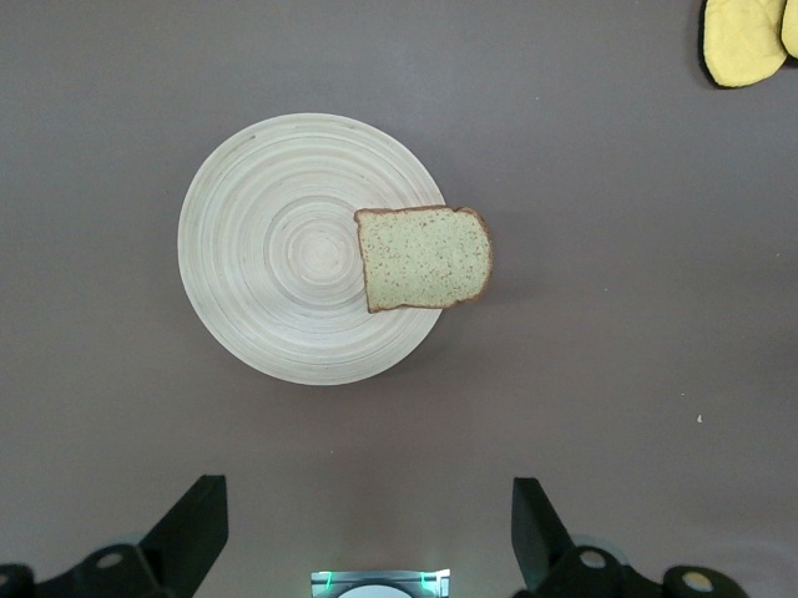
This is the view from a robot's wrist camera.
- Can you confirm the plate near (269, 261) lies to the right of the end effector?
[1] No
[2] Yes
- 1
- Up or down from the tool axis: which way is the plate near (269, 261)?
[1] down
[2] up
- 2
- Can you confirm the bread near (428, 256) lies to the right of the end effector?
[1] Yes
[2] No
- 1
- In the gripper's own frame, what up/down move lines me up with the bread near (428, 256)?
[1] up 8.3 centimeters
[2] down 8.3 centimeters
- 1
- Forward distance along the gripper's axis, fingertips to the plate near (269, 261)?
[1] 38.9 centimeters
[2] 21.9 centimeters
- 1
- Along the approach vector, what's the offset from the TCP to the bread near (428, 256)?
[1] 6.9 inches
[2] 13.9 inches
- 2
